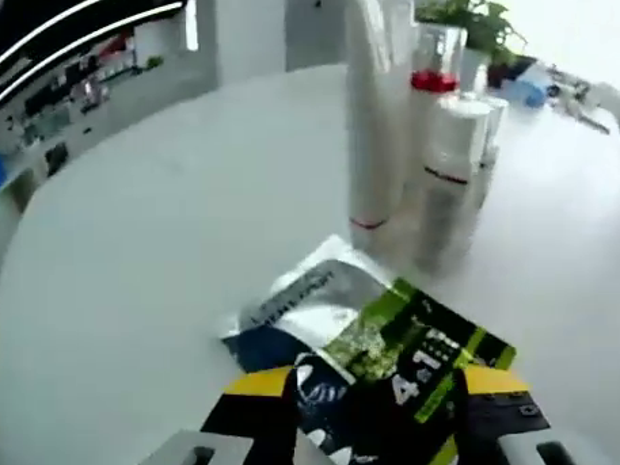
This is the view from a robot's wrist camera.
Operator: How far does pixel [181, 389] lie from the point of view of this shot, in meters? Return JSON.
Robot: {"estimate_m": 0.149}
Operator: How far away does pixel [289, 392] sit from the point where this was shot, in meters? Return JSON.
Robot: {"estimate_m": 0.091}
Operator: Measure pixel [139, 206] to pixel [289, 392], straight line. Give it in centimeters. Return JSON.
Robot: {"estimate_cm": 33.3}
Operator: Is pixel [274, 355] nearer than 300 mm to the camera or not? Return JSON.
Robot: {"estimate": true}
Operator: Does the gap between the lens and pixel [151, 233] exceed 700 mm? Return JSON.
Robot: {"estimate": false}
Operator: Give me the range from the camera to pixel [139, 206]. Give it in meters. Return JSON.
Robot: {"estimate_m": 0.327}
